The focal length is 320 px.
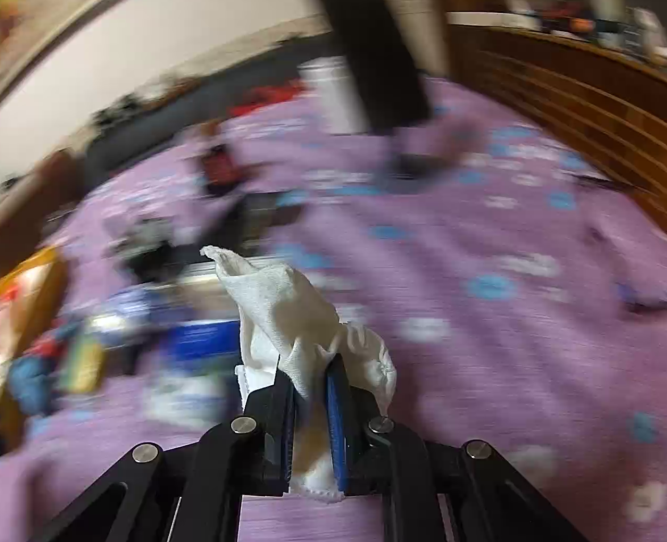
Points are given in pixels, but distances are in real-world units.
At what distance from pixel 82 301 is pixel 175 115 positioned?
133.7cm

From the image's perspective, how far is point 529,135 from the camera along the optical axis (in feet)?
0.94

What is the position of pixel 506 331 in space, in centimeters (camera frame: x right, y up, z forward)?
(10.0, -3.4, 16.2)

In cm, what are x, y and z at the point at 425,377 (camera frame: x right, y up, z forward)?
(4.9, -5.6, 15.7)

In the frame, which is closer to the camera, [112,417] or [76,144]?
[112,417]

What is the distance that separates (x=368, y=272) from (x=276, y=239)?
0.303 feet

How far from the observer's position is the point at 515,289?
18.1cm

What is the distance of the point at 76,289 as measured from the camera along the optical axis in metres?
0.32

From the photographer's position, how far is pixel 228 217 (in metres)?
0.25

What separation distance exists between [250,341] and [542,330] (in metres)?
0.16

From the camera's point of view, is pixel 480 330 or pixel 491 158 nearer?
pixel 480 330

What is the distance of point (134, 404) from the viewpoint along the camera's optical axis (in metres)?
0.18

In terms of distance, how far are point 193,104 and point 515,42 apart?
1387mm

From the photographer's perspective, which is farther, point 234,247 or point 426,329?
point 234,247

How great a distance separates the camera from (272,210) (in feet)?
0.88

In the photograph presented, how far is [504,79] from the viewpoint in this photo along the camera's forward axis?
917mm

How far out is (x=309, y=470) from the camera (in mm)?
101
